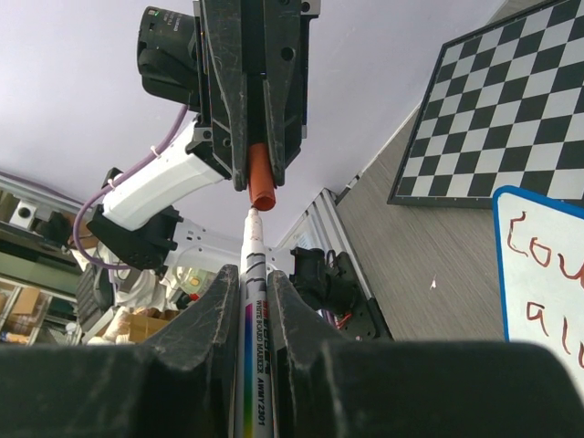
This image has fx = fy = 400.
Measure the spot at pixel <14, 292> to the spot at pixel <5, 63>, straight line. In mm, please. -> 3694 millimetres or so.
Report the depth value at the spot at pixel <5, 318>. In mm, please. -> 3377 millimetres or so.
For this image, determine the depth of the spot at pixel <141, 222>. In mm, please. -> The depth is 499 millimetres.
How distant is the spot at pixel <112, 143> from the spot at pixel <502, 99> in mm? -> That's roughly 693 millimetres.
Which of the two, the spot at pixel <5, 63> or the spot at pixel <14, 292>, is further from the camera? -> The spot at pixel <14, 292> is further.
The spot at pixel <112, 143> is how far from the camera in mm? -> 781 millimetres, roughly.
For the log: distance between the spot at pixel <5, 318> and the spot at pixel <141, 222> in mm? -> Looks like 3867 millimetres.
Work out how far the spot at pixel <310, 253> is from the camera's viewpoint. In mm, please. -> Roughly 649 millimetres from the viewpoint.
